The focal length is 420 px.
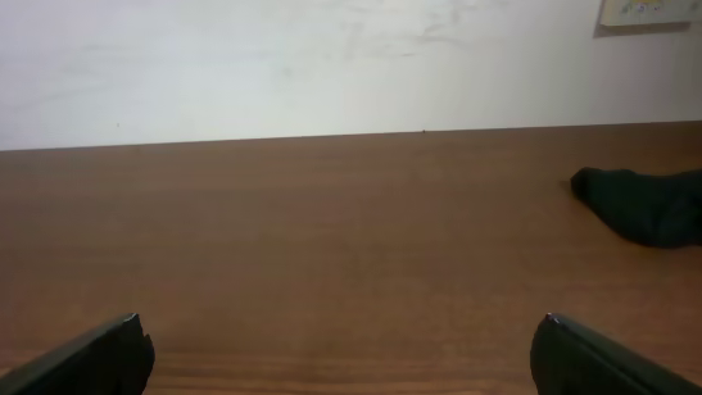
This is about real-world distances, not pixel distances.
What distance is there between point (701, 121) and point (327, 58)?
55.3 centimetres

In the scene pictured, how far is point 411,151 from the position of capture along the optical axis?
0.563 m

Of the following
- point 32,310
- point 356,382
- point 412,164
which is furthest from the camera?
point 412,164

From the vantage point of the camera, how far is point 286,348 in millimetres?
300

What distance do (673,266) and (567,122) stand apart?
31.5 cm

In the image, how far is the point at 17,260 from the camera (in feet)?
1.301

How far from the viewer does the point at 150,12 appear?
0.526 metres

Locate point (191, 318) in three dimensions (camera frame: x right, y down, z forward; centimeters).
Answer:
(-12.5, 9.5, 32.6)

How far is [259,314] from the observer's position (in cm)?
32.8

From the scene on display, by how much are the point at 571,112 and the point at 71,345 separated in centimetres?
66.9

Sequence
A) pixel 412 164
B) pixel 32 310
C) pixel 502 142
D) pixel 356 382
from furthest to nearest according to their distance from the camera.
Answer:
pixel 502 142, pixel 412 164, pixel 32 310, pixel 356 382

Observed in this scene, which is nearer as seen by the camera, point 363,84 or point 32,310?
point 32,310

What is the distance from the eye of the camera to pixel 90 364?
0.074 meters

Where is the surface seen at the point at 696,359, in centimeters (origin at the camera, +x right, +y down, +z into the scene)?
(22.6, 10.6, 28.2)

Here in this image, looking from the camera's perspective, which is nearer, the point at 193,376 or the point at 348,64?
the point at 193,376

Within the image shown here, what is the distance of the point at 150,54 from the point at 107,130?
0.480 feet

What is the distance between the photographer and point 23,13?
52.2cm

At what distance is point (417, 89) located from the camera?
0.588m

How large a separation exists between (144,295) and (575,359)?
0.351 metres

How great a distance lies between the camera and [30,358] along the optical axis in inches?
11.78

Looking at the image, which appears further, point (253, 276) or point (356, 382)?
point (253, 276)

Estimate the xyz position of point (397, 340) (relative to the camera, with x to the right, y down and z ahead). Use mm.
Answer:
(33, 103, 303)

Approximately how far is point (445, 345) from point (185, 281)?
22.4 cm
